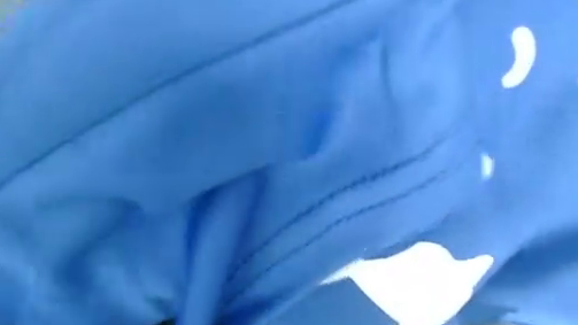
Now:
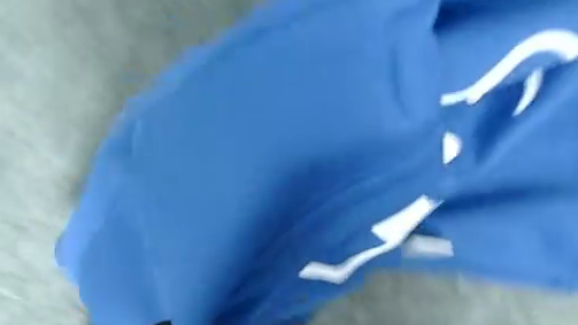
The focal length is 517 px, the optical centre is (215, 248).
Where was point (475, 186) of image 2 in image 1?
[572, 219]
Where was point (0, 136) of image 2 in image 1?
out of view
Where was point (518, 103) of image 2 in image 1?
out of view
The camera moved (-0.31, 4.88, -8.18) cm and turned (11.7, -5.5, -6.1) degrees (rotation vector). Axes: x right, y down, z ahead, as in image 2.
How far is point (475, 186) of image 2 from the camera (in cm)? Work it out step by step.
Same point in image 1: (572, 219)
Lens distortion: small
With the camera's turn undone = (572, 219) rotated by (-11.7, 5.5, 6.1) degrees = (654, 372)
Shift in y = 372 − 186 = 186 px
Pixels from centre = 372 − 248 = 124 px
Depth = (focal length × move down − pixels from centre × move ahead) ÷ shift = (517 × 4.88 − 124 × (-8.18)) ÷ 186 = (2522.96 − (-1014.32)) ÷ 186 = 3537.28 ÷ 186 = 19.0 cm
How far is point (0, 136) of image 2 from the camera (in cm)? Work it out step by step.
Same point in image 1: out of view, so can't triangulate
Depth ≈ 21.2 cm
